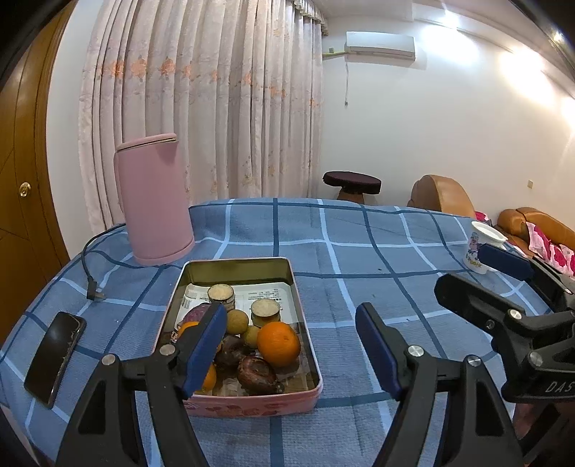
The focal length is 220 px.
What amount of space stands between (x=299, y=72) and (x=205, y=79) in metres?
1.216

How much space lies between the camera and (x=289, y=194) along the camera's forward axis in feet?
7.244

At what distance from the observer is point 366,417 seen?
153 mm

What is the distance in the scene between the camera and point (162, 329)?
0.186 metres

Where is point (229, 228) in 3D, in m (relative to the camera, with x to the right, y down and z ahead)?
(-0.130, -0.042, 0.466)

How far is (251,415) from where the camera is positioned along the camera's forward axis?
153 millimetres

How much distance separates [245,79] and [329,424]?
1.602 meters

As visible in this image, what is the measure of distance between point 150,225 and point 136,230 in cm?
3.4

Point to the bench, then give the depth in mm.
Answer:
[359, 251], 425 mm

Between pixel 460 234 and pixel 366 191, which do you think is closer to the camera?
pixel 460 234

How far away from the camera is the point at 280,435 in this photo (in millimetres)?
140

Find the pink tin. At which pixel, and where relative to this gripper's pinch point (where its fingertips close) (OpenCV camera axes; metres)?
[251, 404], offset (-0.030, 0.087, 0.009)

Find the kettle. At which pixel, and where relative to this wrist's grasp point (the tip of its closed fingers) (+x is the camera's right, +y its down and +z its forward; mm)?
(155, 198), offset (-226, -118, 185)

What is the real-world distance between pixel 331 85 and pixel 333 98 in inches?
7.30

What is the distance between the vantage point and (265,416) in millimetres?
156

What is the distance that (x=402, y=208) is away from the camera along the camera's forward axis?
1.708 feet

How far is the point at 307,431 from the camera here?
14.4 cm

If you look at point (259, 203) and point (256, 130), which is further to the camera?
point (256, 130)

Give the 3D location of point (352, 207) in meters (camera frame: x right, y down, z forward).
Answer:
(0.147, -0.096, 0.503)

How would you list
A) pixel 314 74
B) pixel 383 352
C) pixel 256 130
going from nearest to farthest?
pixel 383 352 < pixel 256 130 < pixel 314 74
